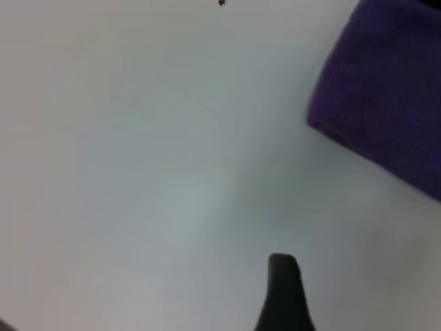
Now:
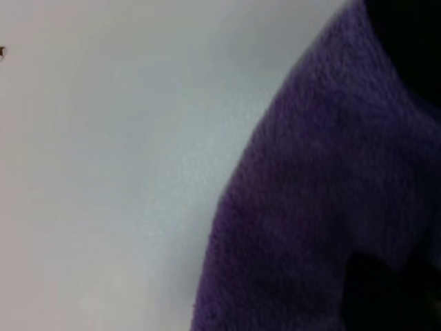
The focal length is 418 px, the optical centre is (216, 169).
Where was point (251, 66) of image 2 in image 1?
[326, 11]
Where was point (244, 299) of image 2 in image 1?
[335, 117]
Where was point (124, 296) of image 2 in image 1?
[263, 137]
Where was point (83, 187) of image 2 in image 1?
[242, 78]
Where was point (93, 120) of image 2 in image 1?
[248, 43]
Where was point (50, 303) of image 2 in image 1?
[223, 145]
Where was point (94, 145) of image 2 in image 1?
[248, 56]
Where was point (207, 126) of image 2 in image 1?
[305, 42]
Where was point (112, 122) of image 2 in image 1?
[258, 43]
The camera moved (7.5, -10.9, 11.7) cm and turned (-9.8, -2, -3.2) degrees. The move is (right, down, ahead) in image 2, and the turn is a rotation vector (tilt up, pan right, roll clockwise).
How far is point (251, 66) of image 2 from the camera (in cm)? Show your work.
Same point in image 1: (326, 11)
Lens distortion: small
Corrected for the turn = (326, 11) rotated by (9.8, 2, 3.2) degrees = (364, -72)
Parallax in y = -72 - 66 = -138 px
Pixels from centre = -72 - 169 = -241 px
Depth = (focal length * move down - pixels from centre * move ahead) / parallax = (418 * (-10.9) - (-241) * 11.7) / (-138) = (-4556.2 - (-2819.7)) / (-138) = -1736.5 / (-138) = 12.6 cm
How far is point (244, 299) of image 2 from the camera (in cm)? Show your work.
Same point in image 1: (335, 117)
Lens distortion: small
Corrected for the turn = (335, 117) rotated by (9.8, 2, 3.2) degrees = (360, 49)
Parallax in y = 49 - 299 = -250 px
Pixels from centre = 49 - 169 = -120 px
Depth = (focal length * move down - pixels from centre * move ahead) / parallax = (418 * (-10.9) - (-120) * 11.7) / (-250) = (-4556.2 - (-1404)) / (-250) = -3152.2 / (-250) = 12.6 cm
